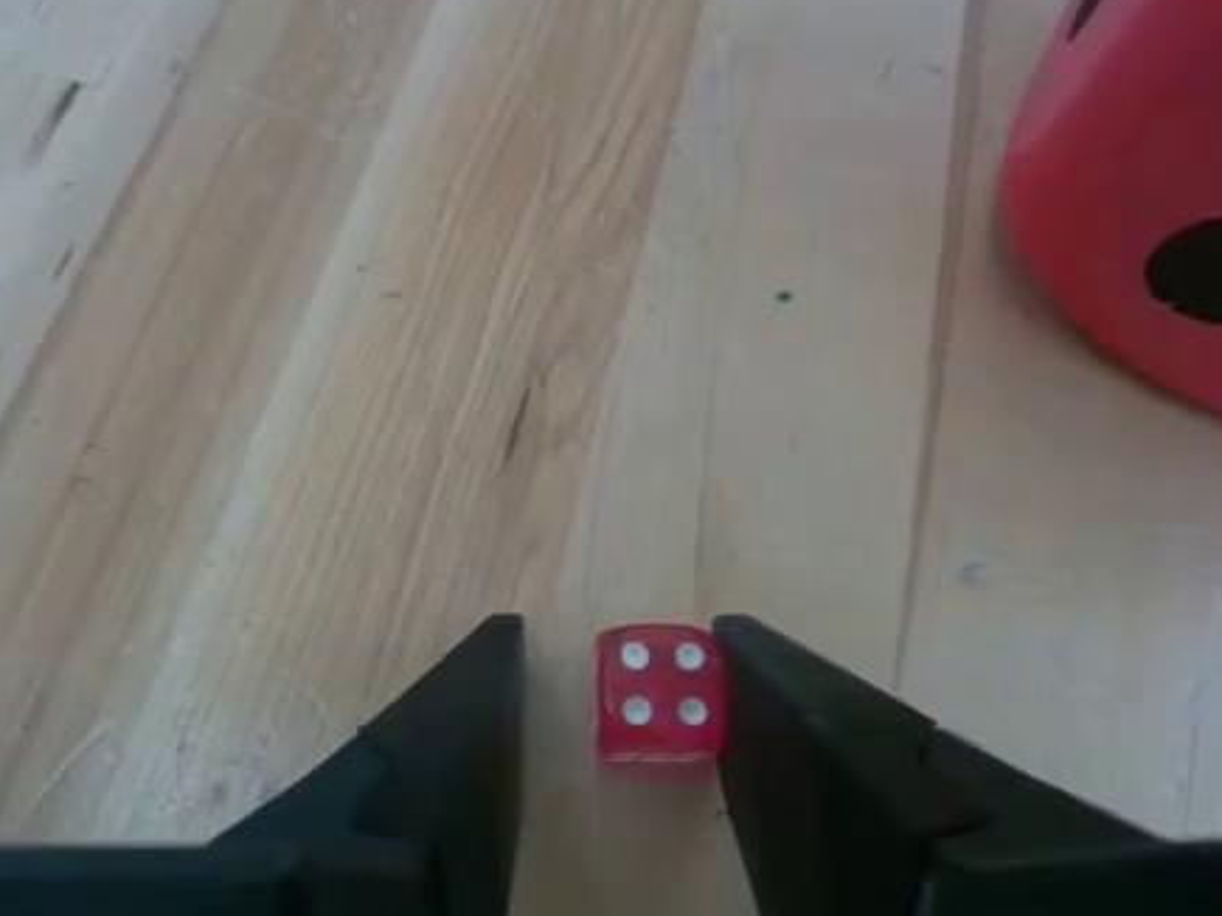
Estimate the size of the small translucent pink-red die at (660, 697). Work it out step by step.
Actual size ≈ 1.5 cm
Edges: (660, 625), (660, 762)
Apparent size = 762 − 625 = 137 px
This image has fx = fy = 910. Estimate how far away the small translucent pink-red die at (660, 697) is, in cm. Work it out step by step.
Distance = focal length × actual size ÷ apparent size = 910 × 1.5 ÷ 137 = 10.0 cm
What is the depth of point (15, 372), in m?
0.12
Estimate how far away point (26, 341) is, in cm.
12.3
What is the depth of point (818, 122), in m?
0.14
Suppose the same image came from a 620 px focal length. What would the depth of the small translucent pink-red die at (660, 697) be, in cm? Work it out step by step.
Distance = focal length × actual size ÷ apparent size = 620 × 1.5 ÷ 137 = 6.8 cm
